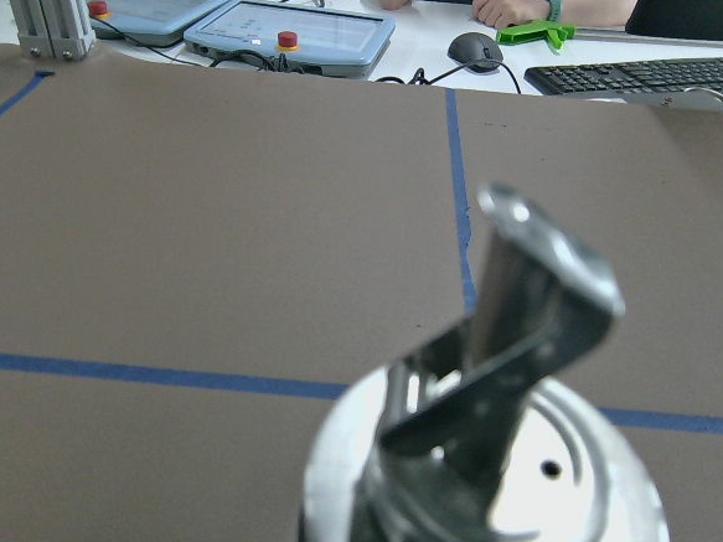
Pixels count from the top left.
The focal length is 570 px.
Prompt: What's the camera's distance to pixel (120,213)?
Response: Around 396mm

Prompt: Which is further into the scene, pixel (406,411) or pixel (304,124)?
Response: Pixel (304,124)

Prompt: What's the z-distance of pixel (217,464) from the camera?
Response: Around 261mm

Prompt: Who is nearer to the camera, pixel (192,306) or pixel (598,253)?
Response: Pixel (192,306)

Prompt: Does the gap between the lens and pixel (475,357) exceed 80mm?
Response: Yep

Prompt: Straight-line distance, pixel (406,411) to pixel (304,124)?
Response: Around 412mm

